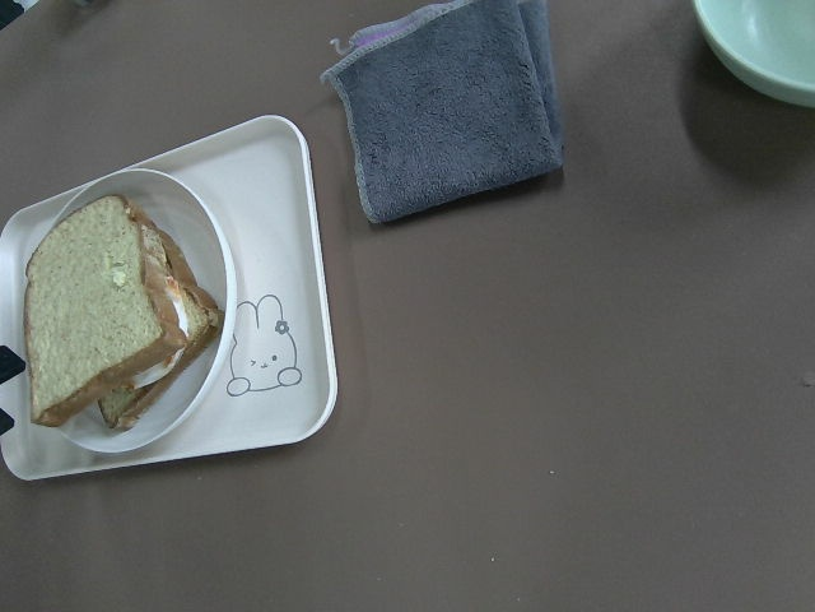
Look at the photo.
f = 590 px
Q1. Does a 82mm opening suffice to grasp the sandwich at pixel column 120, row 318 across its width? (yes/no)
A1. No.

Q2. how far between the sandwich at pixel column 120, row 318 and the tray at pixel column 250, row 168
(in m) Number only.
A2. 0.135

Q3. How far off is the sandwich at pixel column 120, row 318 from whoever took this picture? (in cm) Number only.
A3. 37.7

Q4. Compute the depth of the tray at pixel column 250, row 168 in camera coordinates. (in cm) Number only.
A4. 42.2

